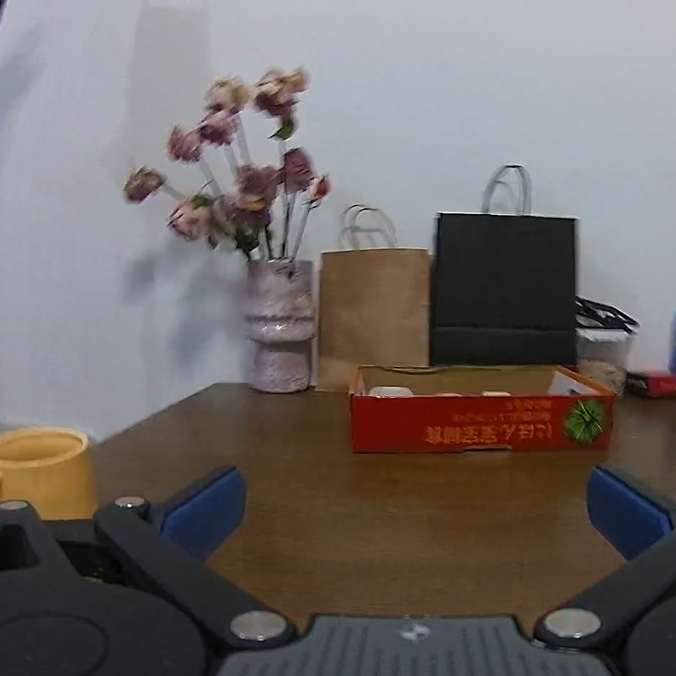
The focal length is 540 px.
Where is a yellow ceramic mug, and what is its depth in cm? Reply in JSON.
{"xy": [39, 465], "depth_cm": 30.2}
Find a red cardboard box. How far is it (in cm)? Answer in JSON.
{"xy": [454, 407], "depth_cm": 61.5}
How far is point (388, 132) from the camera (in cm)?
99.4
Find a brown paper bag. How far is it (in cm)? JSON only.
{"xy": [374, 290], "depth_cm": 96.8}
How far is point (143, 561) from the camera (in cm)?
7.1
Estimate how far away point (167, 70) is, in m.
0.988
